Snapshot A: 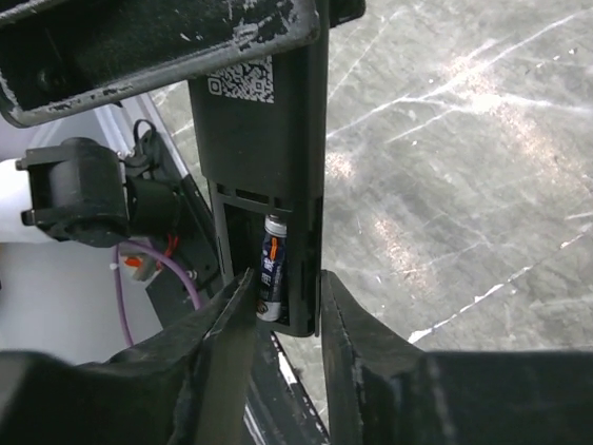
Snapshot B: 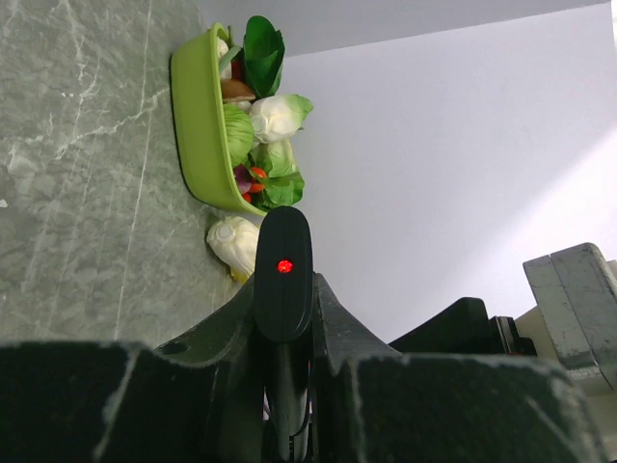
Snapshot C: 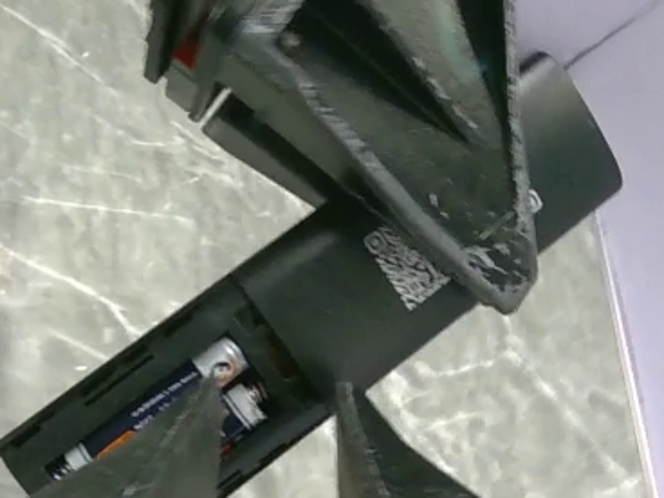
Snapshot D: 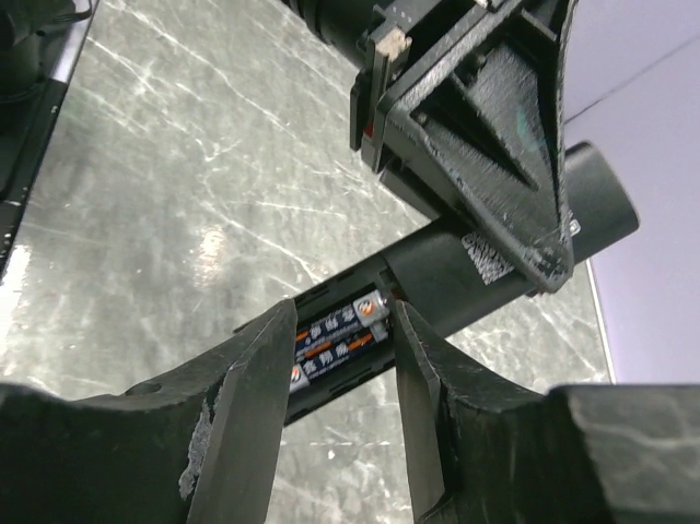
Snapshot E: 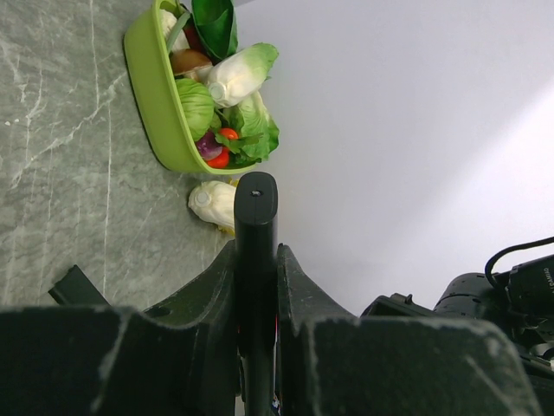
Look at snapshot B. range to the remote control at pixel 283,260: 0.10 meters
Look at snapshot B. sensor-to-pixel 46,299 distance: 0.27 meters
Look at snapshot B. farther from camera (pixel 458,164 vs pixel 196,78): pixel 458,164
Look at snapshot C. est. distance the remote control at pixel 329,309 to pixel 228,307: 0.02 meters
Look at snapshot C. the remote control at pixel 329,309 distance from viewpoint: 0.15 meters
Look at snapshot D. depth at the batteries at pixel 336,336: 0.15 meters
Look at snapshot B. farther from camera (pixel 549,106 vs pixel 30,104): pixel 549,106
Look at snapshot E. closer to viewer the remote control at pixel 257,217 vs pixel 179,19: the remote control at pixel 257,217
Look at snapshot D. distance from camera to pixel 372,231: 0.47 meters
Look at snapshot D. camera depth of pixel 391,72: 0.13 meters
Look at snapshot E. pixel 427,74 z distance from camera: 0.74 meters
